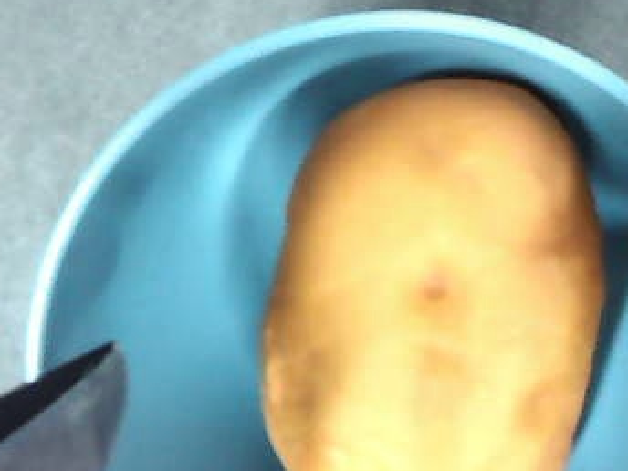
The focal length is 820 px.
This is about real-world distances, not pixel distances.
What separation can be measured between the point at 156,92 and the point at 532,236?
9.9 centimetres

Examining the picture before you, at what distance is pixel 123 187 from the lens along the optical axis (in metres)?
0.14

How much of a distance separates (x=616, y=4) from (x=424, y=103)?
0.224 feet

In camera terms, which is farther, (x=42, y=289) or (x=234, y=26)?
(x=234, y=26)

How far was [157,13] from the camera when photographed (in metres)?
0.19

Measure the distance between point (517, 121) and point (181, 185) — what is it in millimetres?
62

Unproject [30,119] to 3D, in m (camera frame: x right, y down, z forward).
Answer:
(-0.063, -0.026, 0.194)

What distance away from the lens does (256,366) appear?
18.5cm

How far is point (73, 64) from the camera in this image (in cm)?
19.0

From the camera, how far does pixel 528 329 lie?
0.13 m

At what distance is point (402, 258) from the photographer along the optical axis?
12.7cm

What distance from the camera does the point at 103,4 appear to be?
0.614ft

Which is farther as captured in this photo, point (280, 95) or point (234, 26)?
point (234, 26)

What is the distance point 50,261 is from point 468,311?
0.07 m

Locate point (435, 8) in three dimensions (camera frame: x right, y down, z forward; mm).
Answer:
(26, -50, 177)

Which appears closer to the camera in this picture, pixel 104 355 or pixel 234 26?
pixel 104 355

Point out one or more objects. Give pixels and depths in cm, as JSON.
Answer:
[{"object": "blue bowl", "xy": [170, 227], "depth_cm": 15.9}, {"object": "potato", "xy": [431, 318], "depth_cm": 12.6}]

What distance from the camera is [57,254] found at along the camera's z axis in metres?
0.14
